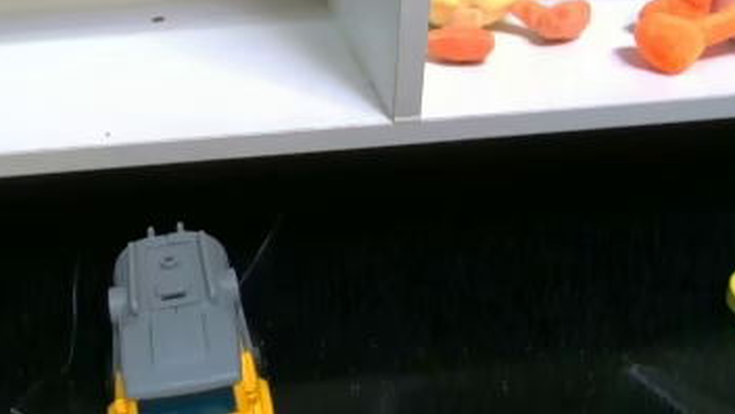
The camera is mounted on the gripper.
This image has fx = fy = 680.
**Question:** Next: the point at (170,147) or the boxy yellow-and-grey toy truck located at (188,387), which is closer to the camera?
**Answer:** The boxy yellow-and-grey toy truck located at (188,387)

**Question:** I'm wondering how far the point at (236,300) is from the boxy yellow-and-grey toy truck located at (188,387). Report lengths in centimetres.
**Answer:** 4.1 centimetres

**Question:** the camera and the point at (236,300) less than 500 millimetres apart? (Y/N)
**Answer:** Y

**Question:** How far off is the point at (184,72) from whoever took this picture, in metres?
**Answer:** 0.342 metres

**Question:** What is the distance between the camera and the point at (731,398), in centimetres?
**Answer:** 31.1 centimetres

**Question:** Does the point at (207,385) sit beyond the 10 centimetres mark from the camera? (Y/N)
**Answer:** Y

